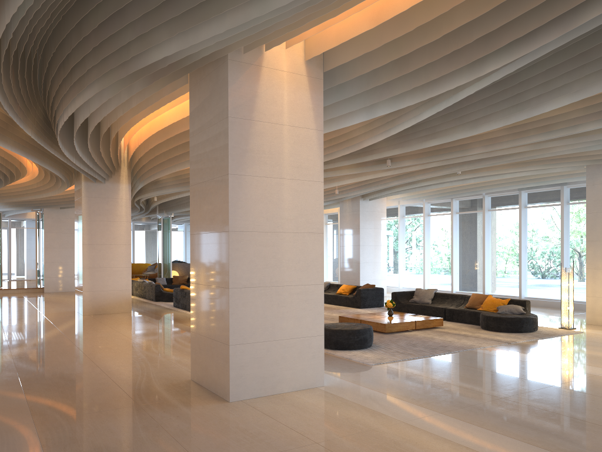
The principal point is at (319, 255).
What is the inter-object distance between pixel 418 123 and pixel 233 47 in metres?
4.33

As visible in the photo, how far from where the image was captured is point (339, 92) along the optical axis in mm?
6966

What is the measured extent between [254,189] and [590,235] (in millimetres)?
8975

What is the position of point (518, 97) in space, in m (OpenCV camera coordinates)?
(2.72, -2.16, 7.11)

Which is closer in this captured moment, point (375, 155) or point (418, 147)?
point (418, 147)

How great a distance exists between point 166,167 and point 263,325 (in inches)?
285

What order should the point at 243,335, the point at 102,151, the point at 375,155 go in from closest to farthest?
the point at 243,335, the point at 375,155, the point at 102,151

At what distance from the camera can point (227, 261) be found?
18.8ft

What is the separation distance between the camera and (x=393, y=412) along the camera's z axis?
17.5 ft

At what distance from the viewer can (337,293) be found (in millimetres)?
16401

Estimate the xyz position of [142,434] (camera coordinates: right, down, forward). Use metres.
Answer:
(-1.60, 1.61, 4.73)

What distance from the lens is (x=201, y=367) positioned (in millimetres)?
6435

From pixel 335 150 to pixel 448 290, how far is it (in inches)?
406

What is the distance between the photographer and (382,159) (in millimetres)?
11489

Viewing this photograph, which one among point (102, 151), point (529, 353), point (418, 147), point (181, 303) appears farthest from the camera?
point (181, 303)

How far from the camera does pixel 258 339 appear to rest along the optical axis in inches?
233

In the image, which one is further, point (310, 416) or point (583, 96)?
point (583, 96)

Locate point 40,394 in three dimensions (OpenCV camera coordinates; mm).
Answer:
(-3249, 1609, 6088)

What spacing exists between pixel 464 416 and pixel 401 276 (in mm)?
15569

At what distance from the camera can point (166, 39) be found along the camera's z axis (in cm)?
474

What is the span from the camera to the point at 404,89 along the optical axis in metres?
6.31

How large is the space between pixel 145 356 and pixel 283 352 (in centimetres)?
321

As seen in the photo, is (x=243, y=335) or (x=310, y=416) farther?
(x=243, y=335)
